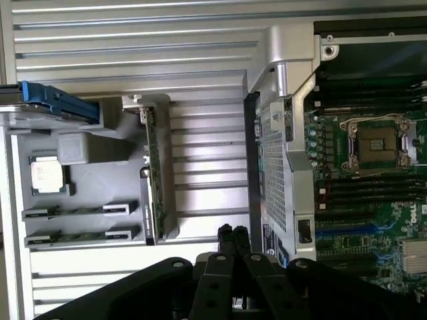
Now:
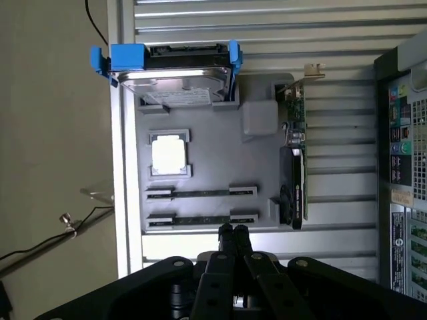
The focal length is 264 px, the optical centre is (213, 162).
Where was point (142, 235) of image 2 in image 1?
[31, 251]
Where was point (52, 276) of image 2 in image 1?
hidden
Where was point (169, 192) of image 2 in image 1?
[46, 211]
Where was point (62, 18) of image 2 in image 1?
hidden
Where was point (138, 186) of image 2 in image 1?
[23, 205]
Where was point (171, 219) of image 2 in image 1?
[49, 237]
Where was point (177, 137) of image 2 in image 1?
[55, 157]
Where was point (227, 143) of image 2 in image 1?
[105, 162]
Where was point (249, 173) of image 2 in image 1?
[127, 190]
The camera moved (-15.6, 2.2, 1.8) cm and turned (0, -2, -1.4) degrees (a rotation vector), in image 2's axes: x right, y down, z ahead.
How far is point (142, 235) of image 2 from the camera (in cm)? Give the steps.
Same point in image 1: (31, 251)
Lens distortion: small
Without the rotation = (31, 251) rotated by (0, 2, 1.4) degrees = (42, 245)
Shift in x = 42 - 142 = -100 px
Pixels from centre = 42 - 213 = -171 px
Depth = (focal length * move right - pixels from centre * move ahead) / shift = (264 * (-15.6) - (-171) * 1.8) / (-100) = (-4118.4 - (-307.8)) / (-100) = -3810.6 / (-100) = 38.1 cm
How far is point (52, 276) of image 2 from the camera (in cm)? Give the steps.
Same point in image 1: hidden, so can't triangulate
Estimated depth: about 126.3 cm
